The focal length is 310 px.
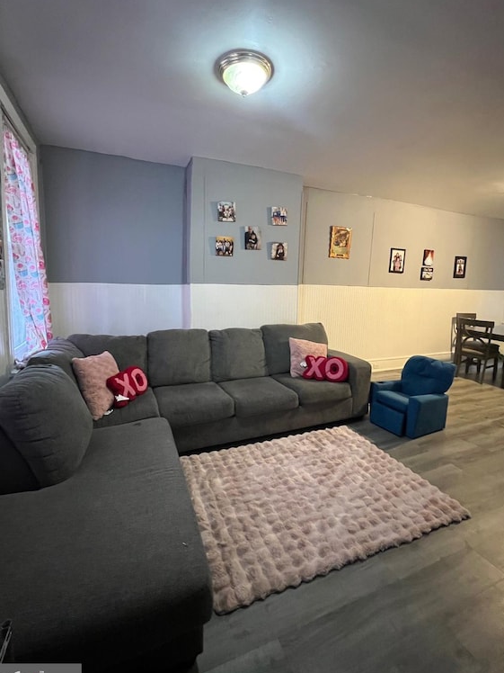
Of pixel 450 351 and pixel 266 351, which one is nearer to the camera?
pixel 266 351

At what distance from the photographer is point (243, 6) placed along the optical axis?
49.2 inches

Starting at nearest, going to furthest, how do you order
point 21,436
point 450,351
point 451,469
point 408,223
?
point 21,436 < point 451,469 < point 408,223 < point 450,351

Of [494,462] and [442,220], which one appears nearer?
[494,462]

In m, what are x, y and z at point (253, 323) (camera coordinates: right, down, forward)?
(0.01, -0.16, 3.57)

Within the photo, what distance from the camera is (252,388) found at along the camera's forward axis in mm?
2710

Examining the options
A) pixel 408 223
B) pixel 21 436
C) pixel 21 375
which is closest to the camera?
pixel 21 436

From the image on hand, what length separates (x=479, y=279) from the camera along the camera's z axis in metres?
5.43

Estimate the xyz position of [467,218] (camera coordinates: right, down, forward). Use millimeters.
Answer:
(3475, -1931, 5070)

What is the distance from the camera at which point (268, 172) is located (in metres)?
3.27

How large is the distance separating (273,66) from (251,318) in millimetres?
2296

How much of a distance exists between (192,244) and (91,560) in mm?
2649

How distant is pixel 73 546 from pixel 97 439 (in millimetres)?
751

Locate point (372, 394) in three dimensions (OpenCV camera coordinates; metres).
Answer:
(1.15, 0.54, 3.08)

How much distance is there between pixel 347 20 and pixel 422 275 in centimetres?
425

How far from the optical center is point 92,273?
10.1ft

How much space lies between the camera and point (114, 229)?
309 cm

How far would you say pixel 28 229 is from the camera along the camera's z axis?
7.04 ft

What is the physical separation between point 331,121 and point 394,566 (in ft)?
8.86

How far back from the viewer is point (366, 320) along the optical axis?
4.60 meters

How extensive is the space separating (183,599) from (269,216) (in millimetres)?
3202

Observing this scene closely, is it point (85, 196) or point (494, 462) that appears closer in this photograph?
point (494, 462)

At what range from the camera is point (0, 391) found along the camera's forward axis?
4.38 ft
